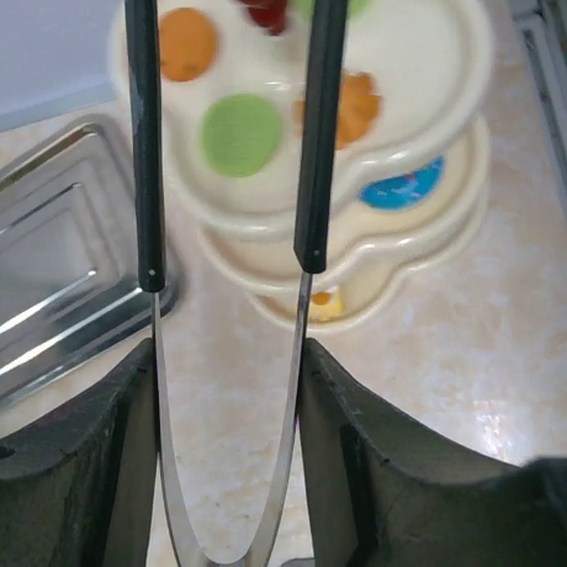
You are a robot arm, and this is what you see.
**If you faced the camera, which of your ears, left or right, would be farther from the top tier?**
right

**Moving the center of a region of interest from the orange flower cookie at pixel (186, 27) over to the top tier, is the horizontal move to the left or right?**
right

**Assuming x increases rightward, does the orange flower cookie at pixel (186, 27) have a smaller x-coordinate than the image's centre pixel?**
yes

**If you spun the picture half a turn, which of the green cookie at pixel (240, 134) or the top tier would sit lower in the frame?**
the top tier

